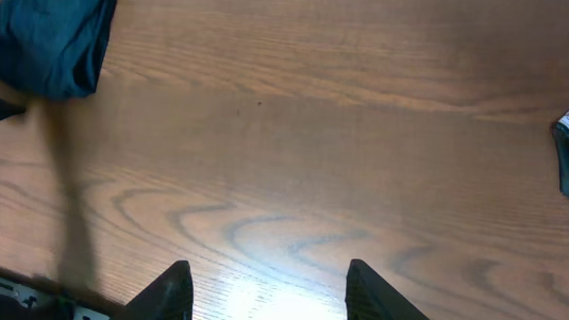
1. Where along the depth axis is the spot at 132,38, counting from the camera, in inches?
Around 24.4 inches.
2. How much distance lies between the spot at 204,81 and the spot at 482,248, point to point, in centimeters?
Around 47.0 centimeters.
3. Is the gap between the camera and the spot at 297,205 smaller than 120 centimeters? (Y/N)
Y.
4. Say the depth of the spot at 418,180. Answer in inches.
Around 18.6 inches.
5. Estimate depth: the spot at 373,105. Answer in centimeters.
Around 50.4 centimeters.
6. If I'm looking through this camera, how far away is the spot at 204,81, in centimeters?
Around 57.1 centimeters.
